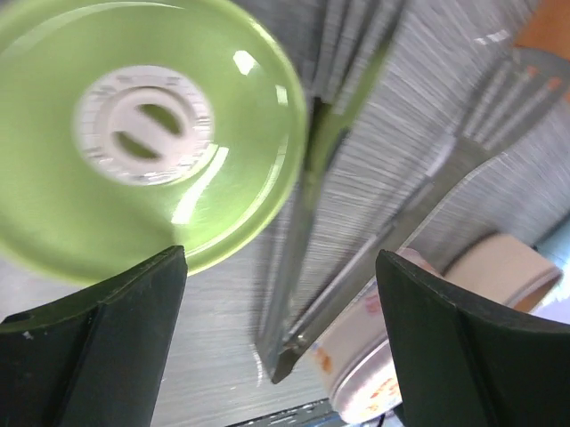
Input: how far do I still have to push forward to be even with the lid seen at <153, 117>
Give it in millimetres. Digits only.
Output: 23
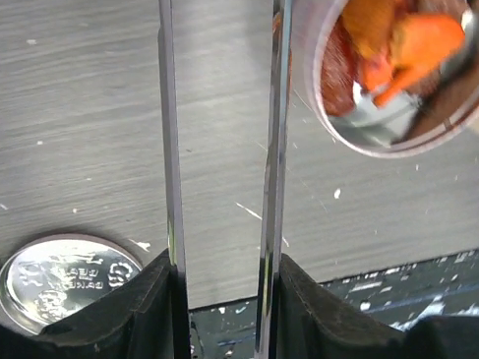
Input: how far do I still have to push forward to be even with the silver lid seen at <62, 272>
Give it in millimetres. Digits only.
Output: 105
